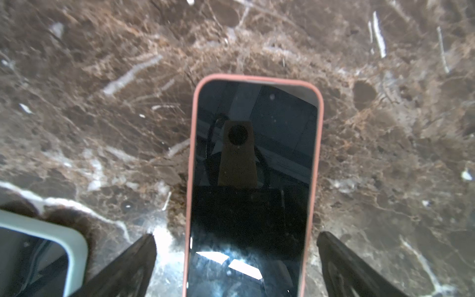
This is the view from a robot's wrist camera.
Operator: I need to point straight at the phone seen at <258, 118>. How much left/right, how much up/down?
Robot: Translate 0.012 m to the right and 0.059 m up.
Operator: Along the direction of approach, how far does the phone seen at <258, 118> lie ahead of the tips?
Robot: 0.032 m in the pointing direction.
